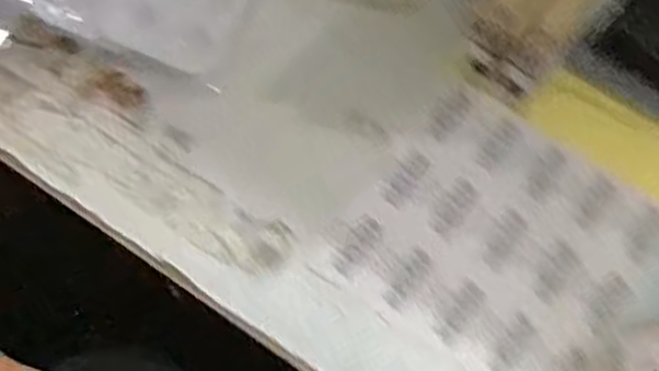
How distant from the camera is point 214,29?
0.56m

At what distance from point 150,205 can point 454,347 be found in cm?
22.3

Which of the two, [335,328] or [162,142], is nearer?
[335,328]

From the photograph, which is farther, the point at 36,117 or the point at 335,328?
the point at 36,117

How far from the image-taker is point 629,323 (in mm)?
473

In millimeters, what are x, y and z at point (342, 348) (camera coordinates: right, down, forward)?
(10, 104, 481)

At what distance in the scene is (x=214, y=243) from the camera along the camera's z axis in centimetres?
51.0

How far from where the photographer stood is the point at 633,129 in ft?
1.71

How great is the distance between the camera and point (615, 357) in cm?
46.6

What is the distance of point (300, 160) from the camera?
52.7cm

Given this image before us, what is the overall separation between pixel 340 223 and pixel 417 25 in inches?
6.54

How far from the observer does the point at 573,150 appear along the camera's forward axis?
0.52 metres

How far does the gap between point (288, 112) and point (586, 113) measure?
213 millimetres

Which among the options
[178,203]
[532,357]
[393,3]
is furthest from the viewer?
[393,3]

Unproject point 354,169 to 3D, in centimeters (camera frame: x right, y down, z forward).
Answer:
(1.9, -1.1, 52.1)

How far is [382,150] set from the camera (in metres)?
0.52

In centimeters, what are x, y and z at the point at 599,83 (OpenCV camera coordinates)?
(19.6, -7.4, 52.8)

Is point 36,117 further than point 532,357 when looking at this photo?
Yes

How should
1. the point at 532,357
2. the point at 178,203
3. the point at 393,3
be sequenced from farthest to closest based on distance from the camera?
the point at 393,3, the point at 178,203, the point at 532,357

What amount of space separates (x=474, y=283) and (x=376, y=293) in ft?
0.22

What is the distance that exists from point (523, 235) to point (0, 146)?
0.36 metres

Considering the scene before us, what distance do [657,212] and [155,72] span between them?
0.37 metres

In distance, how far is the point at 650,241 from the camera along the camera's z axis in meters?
0.50
